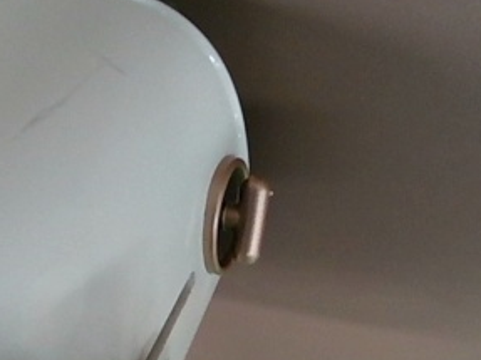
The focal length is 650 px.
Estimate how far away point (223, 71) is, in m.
0.210
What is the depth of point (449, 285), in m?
0.257
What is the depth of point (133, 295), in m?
0.161
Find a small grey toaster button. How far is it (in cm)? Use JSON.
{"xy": [255, 221], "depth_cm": 21.2}
